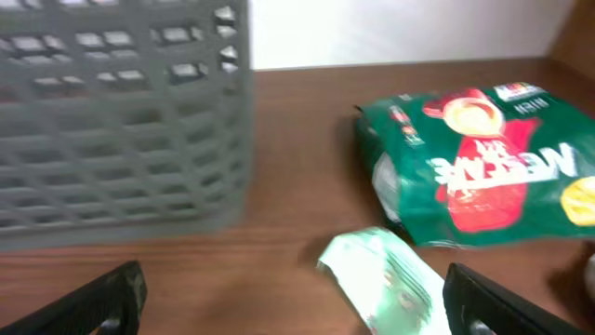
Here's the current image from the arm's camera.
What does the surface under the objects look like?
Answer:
It is a brown surface that looks like wood.
Determine the additional camera distance of the spot at (475,122) over the spot at (115,175).
Answer:
around 7.8 cm
Depth estimate for the spot at (92,203), please.
Answer:
around 24.2 cm
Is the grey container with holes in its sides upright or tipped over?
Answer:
The grey container is standing upright.
Measure the straight-line distance from the basket at (121,121) to the spot at (475,122).
Answer:
around 31.4 cm
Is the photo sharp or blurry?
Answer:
Rather blurry.
Compute the depth of the basket at (121,121) in camera coordinates.
Answer:
around 19.3 cm
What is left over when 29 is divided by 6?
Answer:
The remainder is 5, because 6 times 4 is 24.
